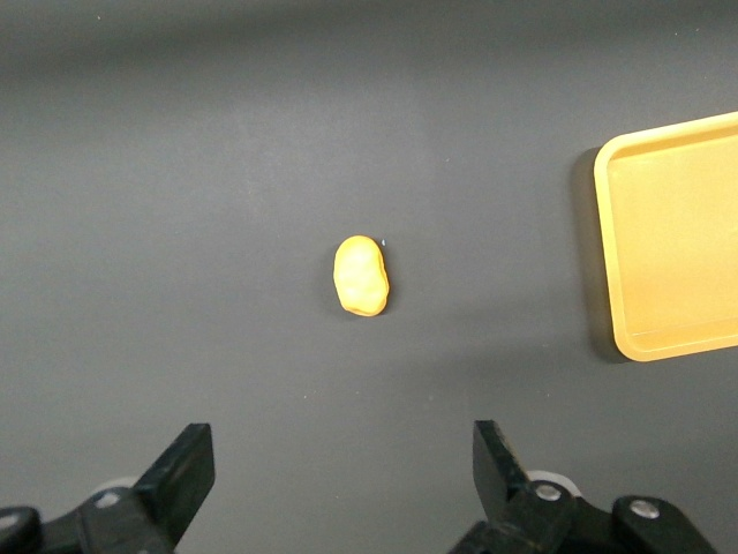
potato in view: yes
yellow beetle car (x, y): not in the image
